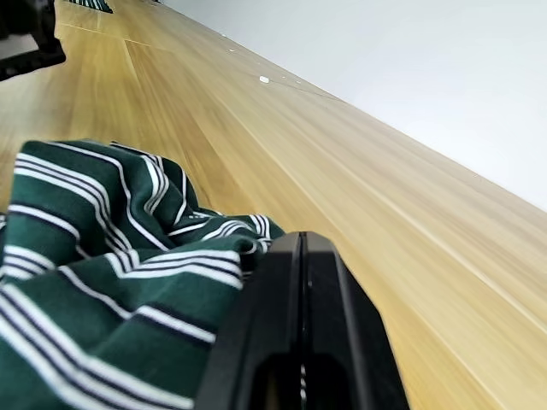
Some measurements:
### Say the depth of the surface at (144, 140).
The camera is 265 mm from the surface at (144, 140).

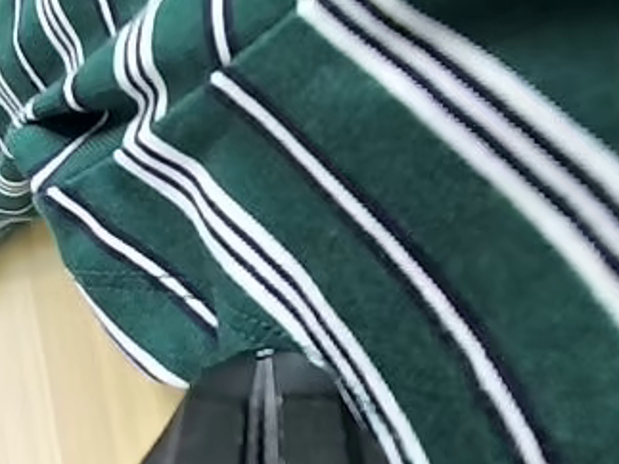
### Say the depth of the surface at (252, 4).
The camera is 85 mm from the surface at (252, 4).

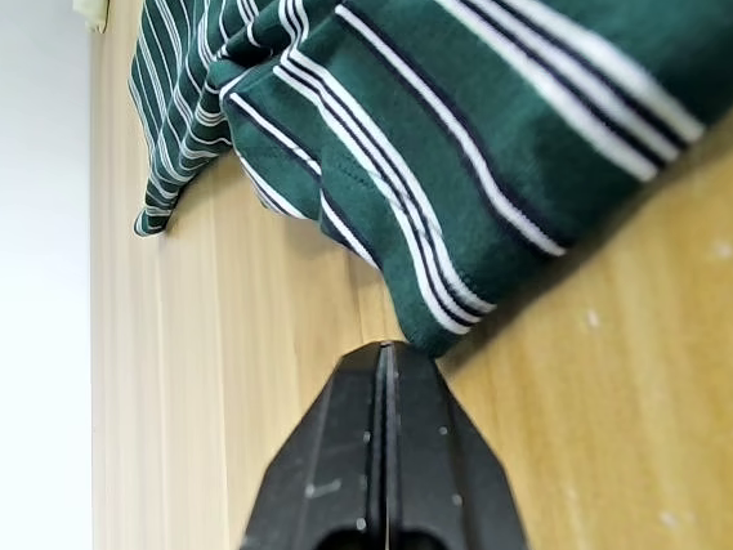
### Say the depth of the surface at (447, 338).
The camera is 87 mm from the surface at (447, 338).

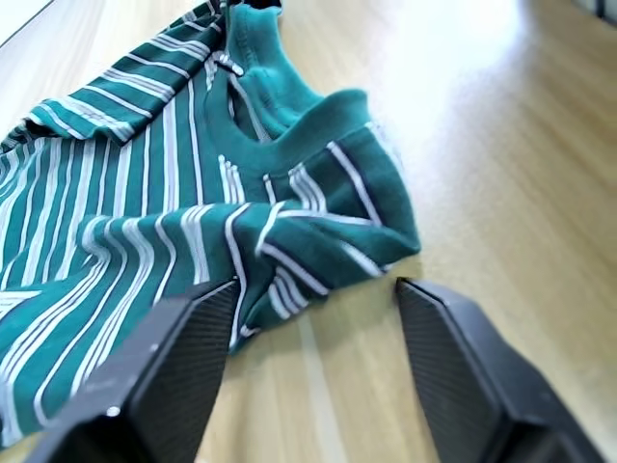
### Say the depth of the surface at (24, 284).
The camera is 170 mm from the surface at (24, 284).

